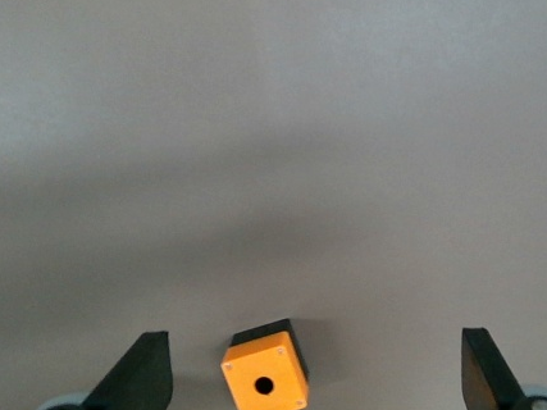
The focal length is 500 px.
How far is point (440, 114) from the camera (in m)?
0.55
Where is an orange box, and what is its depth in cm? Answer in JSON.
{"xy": [264, 367], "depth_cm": 52.8}
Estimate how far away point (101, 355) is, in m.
0.59
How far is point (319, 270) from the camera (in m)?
0.57
